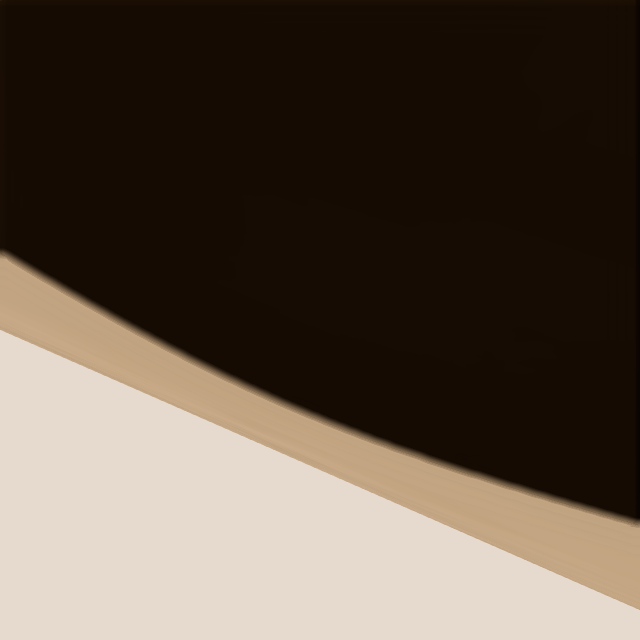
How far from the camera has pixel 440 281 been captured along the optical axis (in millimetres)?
68

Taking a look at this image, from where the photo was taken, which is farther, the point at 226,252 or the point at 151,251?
the point at 151,251

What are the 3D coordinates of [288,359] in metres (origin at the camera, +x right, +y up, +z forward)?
(-0.021, -0.027, 0.168)

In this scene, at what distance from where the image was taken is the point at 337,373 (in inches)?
6.13

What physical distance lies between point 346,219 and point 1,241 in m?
0.272

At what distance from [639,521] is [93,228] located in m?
0.398

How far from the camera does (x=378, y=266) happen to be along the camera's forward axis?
0.071m

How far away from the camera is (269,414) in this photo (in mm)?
27

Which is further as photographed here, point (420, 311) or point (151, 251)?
point (151, 251)

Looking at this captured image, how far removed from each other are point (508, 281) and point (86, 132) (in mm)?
120

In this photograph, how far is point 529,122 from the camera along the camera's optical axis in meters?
0.037

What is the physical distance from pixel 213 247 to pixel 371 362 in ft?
0.289

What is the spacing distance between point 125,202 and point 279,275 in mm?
61

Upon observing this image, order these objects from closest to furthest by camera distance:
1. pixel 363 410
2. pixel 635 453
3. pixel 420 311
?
1. pixel 420 311
2. pixel 635 453
3. pixel 363 410

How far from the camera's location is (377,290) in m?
0.080

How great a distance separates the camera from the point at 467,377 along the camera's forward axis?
4.08 inches

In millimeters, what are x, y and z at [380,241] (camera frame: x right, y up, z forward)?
(16, 20, 64)

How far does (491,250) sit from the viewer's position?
55 mm

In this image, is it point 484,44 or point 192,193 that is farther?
point 192,193

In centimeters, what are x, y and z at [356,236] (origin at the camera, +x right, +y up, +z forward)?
(1.0, 2.2, 6.5)

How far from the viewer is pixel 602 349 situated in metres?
0.067

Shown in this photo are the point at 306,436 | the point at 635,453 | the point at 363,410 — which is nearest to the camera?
the point at 306,436

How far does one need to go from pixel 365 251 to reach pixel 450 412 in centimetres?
12.0
